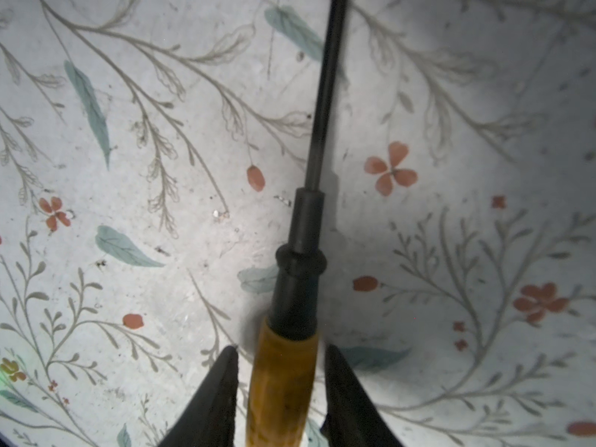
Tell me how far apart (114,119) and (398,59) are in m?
0.094

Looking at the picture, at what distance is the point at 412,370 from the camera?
9.4 centimetres

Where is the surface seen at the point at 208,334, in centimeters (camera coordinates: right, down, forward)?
(-3.8, 4.3, 10.4)

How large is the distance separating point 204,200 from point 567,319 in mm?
119

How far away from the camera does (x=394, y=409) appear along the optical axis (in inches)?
3.91

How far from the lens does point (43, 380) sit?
13.0 centimetres

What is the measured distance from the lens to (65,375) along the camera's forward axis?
0.411 ft

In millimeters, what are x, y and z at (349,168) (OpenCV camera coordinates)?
(15, -16, 78)

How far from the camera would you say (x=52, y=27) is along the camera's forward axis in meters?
0.079

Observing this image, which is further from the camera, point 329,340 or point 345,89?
point 329,340

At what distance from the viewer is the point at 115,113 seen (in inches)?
3.30

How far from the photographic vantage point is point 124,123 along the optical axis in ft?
0.277

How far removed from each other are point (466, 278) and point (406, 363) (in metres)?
0.035

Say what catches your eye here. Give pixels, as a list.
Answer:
- orange-handled screwdriver (296, 271)

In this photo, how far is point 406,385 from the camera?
9.6cm

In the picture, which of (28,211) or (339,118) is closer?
(339,118)

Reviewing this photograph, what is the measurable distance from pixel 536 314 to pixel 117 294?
6.04 inches
